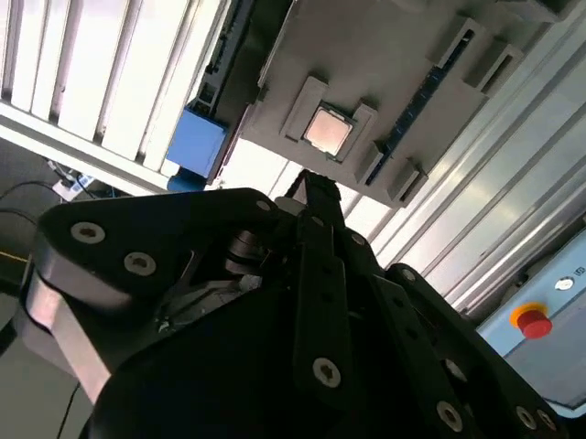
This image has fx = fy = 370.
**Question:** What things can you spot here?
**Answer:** Black gripper, grey plate, square chip, long dark strip, blue part, red button, slatted metal surface, cables.

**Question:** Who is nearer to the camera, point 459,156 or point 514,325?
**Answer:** point 459,156

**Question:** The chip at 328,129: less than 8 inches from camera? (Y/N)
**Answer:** N

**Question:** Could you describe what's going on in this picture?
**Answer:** A black gripper with several metal screws reaches over a workspace of pale, slatted metal surfaces. Beyond it is a grey plate with raised holders, where a small square chip and a long dark strip are sitting. A blue part is off to the left, and a red button on a yellow base is at the right.

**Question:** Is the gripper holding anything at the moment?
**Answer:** It doesn't appear to be holding anything.

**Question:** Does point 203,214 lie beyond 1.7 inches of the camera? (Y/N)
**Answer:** Y

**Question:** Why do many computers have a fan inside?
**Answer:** A fan moves air through the computer to keep its parts from overheating.

